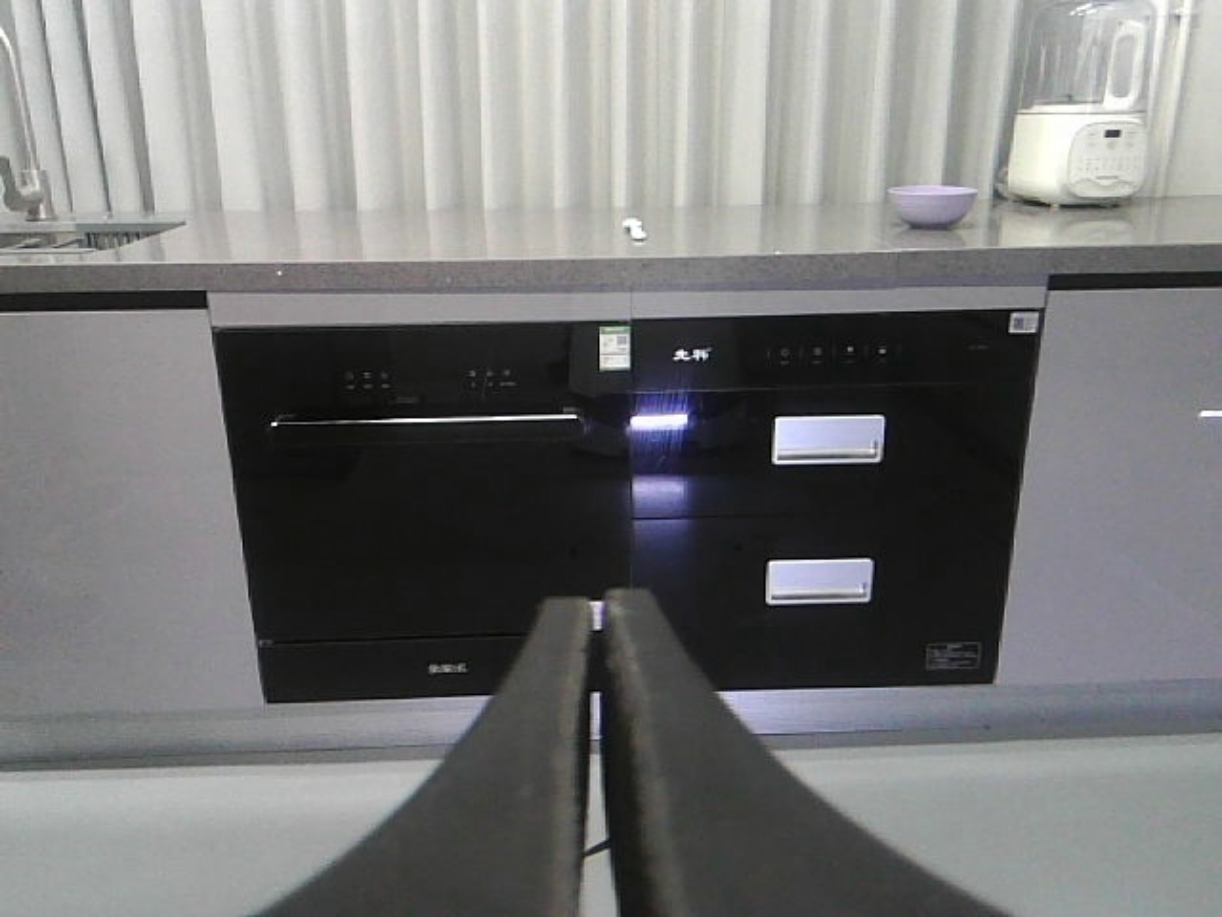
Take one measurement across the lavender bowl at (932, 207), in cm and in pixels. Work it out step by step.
Actual span: about 11.4 cm
Edges: (894, 207), (972, 207)
Apparent span = 972 - 894 = 78 px
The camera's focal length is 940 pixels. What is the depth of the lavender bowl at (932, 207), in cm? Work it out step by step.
Depth = focal length * actual span / apparent span = 940 * 11.4 / 78 = 137.4 cm
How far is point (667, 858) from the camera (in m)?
0.066
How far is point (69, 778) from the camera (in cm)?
150.1
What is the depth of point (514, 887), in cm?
6.1
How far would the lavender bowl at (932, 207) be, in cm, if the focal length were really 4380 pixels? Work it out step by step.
Depth = focal length * actual span / apparent span = 4380 * 11.4 / 78 = 640.2 cm
